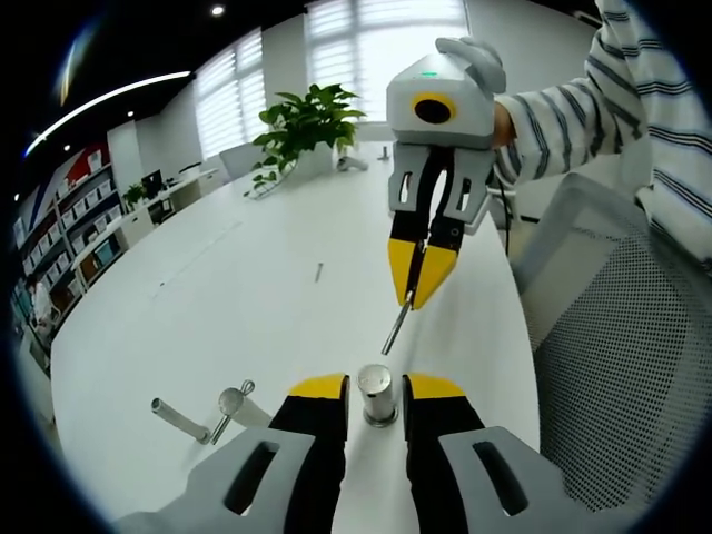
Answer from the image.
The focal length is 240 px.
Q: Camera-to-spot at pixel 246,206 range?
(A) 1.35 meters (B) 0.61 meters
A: B
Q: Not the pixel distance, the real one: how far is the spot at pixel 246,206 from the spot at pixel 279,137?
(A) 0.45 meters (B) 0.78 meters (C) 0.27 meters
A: C
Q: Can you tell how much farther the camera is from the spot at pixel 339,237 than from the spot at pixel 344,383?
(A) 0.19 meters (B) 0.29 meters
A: B
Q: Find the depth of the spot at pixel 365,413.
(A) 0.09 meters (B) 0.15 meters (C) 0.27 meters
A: B
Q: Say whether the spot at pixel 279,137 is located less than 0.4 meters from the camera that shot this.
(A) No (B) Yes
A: A
